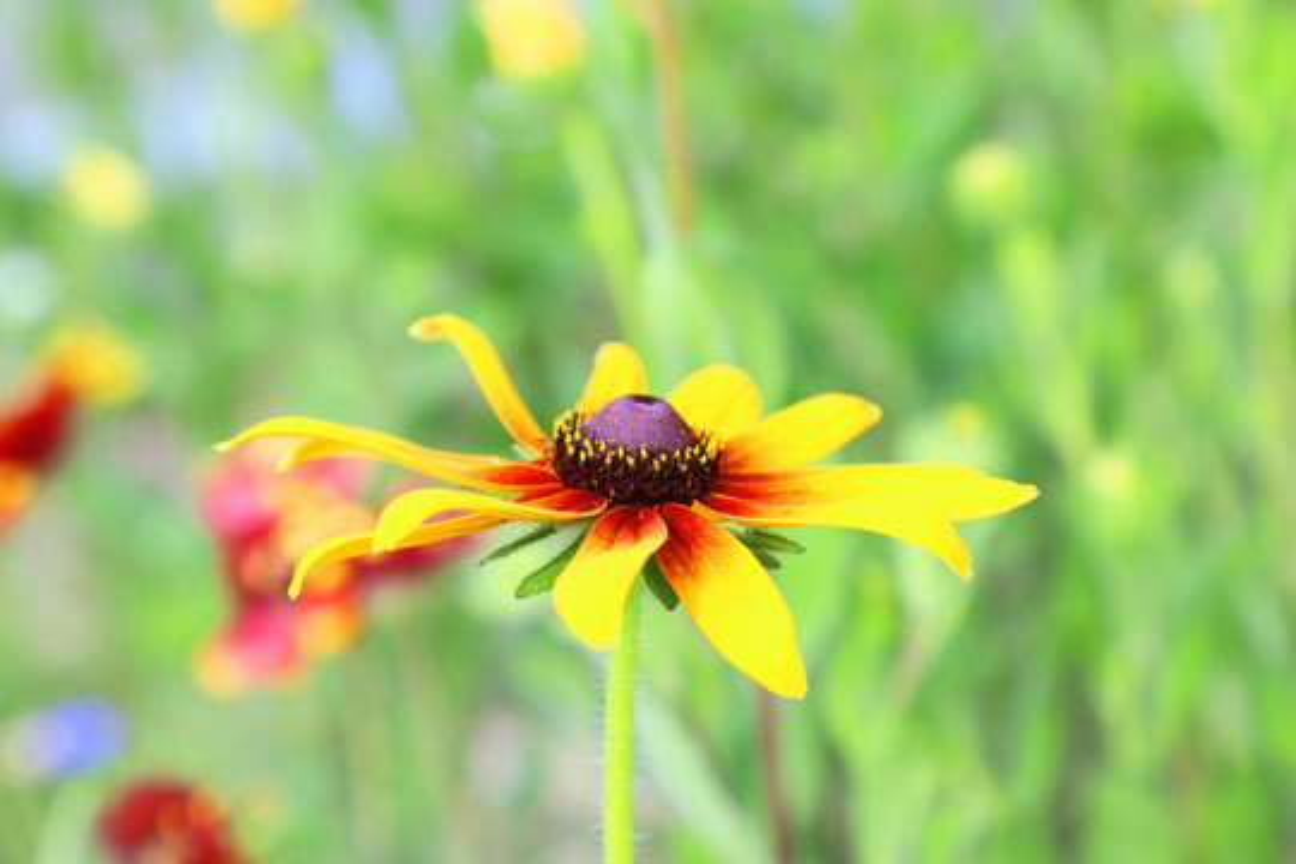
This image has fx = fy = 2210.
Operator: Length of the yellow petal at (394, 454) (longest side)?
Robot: 3 cm.
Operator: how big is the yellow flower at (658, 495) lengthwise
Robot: 8 cm.
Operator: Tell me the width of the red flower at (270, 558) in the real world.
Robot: 4 cm.
